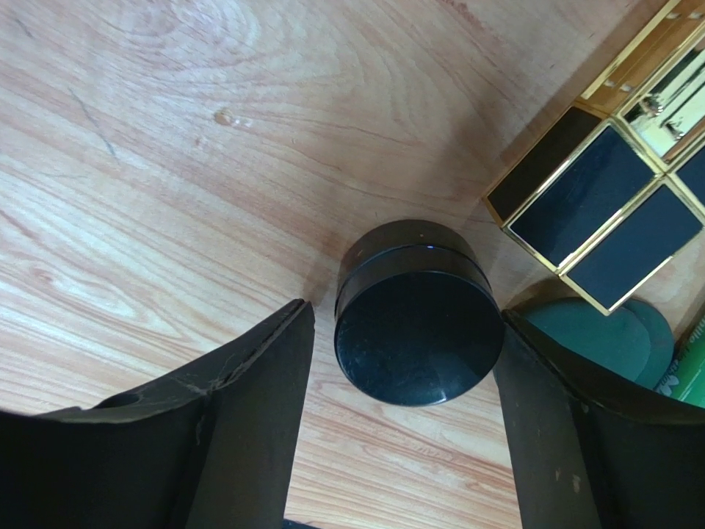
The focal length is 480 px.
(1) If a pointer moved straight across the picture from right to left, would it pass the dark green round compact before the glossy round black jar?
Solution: yes
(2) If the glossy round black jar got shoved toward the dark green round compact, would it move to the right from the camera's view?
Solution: yes
